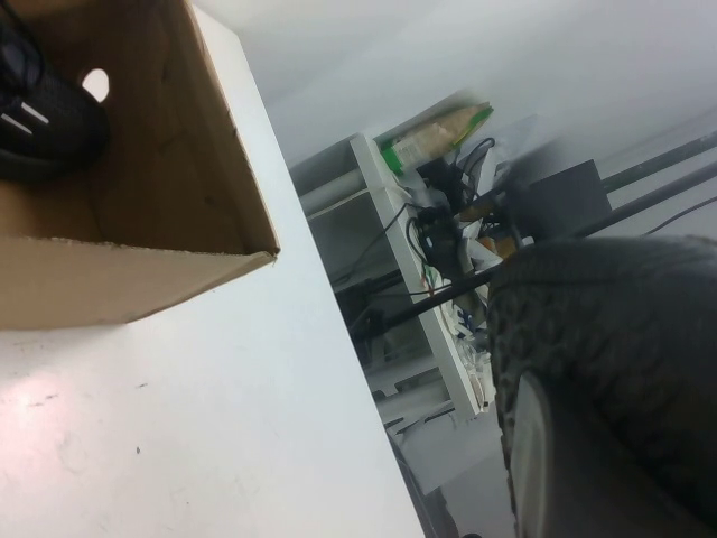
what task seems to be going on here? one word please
unclear
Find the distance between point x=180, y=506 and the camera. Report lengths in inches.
18 inches.
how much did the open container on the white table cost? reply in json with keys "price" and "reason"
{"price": null, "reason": "can't tell the price from the photo"}
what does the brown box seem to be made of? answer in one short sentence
it looks like it's made of cardboard.
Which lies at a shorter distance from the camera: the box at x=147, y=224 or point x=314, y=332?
The box at x=147, y=224.
